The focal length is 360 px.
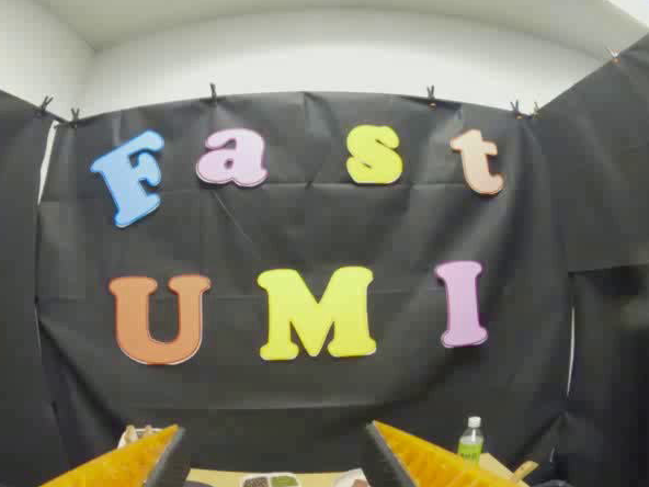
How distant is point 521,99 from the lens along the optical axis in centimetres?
138.0

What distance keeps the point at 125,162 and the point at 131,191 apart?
0.396 ft

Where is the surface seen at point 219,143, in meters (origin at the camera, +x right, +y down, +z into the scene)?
(-0.331, -0.388, 1.090)

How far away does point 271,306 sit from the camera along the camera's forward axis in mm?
1022

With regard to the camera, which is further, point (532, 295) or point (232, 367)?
point (532, 295)

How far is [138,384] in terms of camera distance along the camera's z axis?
85.3 centimetres

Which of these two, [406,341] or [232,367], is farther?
[406,341]

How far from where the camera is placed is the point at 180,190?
3.399 ft

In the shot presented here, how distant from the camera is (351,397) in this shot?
0.967m

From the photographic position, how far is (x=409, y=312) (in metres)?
1.060

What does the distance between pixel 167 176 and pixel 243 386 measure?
788 mm

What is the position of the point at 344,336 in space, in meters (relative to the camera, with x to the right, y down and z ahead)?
(0.066, 0.314, 1.026)

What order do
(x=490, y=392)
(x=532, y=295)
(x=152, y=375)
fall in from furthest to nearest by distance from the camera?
(x=532, y=295) > (x=490, y=392) > (x=152, y=375)

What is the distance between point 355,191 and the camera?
113.2cm

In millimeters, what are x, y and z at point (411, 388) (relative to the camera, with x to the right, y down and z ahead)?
(289, 499, 989)

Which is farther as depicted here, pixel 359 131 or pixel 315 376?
pixel 359 131

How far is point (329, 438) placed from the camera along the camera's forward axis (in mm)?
920

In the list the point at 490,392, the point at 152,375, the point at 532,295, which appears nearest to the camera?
the point at 152,375

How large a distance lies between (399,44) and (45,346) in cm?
218.6

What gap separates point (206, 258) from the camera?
39.98 inches

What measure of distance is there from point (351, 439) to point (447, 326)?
505 mm

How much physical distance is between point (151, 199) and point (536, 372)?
145.7 centimetres

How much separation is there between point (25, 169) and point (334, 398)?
127.6 cm
